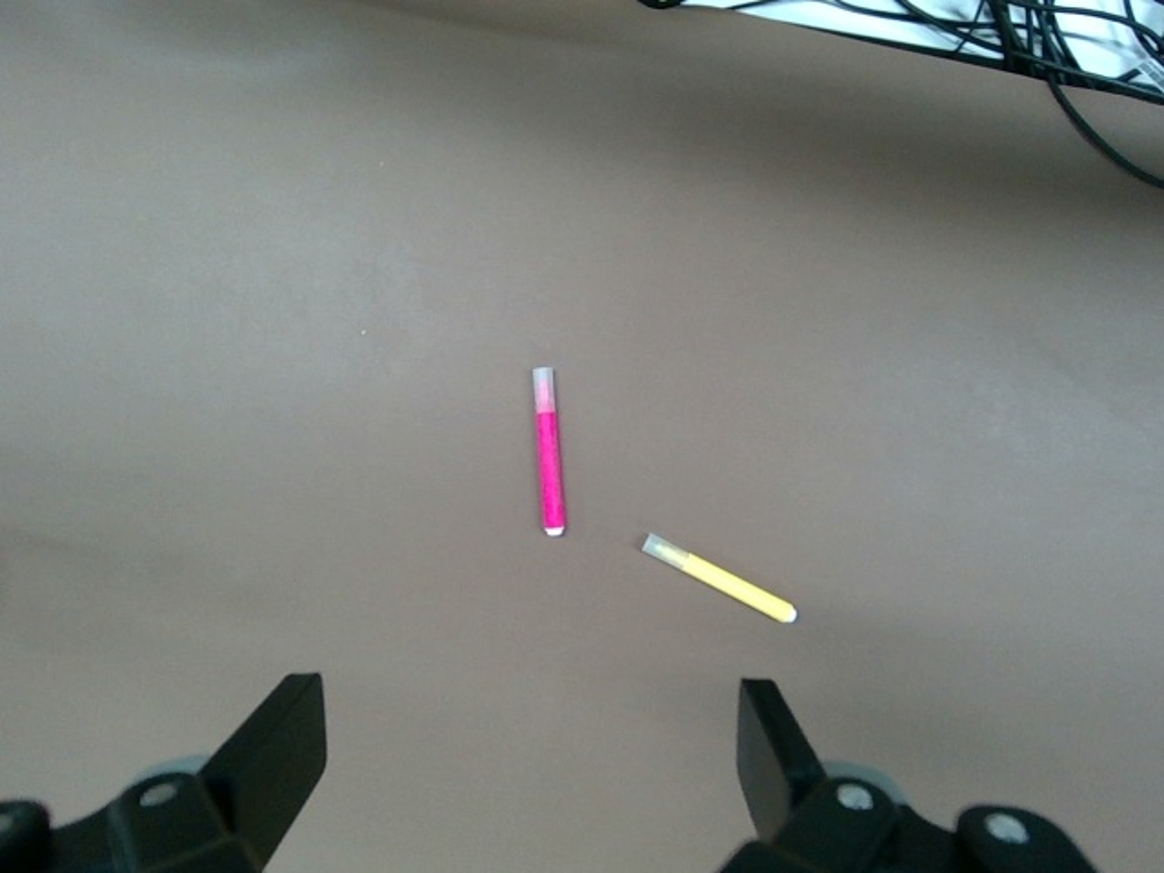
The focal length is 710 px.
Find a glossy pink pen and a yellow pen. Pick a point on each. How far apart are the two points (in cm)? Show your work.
Glossy pink pen: at (542, 377), depth ≈ 55.6 cm
Yellow pen: at (657, 546), depth ≈ 56.0 cm
Offset across the image ≈ 16.2 cm
Depth offset = 56.0 - 55.6 = 0.4 cm
Straight-line distance = √(offset across the image² + depth offset²) = √(16.2² + 0.4²) = 16.2 cm
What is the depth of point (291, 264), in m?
0.567
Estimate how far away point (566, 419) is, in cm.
56.4
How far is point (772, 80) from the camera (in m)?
0.554
